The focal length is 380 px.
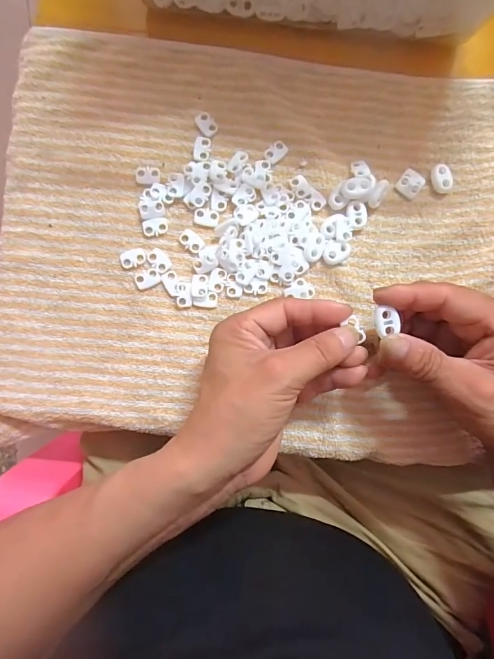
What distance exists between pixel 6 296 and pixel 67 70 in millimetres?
176

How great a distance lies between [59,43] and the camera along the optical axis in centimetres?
28.5

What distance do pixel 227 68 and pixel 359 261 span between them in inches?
7.08

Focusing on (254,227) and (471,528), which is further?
(471,528)

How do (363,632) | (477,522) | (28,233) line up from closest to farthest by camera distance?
(363,632) < (28,233) < (477,522)

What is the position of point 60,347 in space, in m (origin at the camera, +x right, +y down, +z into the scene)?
(-0.138, 0.014, 0.283)

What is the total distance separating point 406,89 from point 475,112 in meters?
0.059

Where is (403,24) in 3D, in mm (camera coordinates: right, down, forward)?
(115, -224, 279)

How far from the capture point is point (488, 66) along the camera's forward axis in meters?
0.334

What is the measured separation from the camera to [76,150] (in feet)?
0.944

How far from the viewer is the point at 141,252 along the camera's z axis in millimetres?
286

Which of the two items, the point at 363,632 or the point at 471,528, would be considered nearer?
the point at 363,632

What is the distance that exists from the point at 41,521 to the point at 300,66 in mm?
366

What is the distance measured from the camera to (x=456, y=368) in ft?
0.732

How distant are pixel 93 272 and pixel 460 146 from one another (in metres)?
0.302

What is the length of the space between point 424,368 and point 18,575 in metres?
0.269

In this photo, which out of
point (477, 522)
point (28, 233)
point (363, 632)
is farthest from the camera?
point (477, 522)

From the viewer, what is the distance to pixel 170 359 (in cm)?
28.7

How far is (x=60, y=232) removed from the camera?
11.23 inches

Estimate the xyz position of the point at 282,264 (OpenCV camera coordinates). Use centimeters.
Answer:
(2.7, -4.9, 28.8)

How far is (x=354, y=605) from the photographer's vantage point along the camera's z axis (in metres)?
0.268

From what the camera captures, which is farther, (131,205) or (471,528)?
(471,528)

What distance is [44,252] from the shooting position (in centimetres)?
28.3
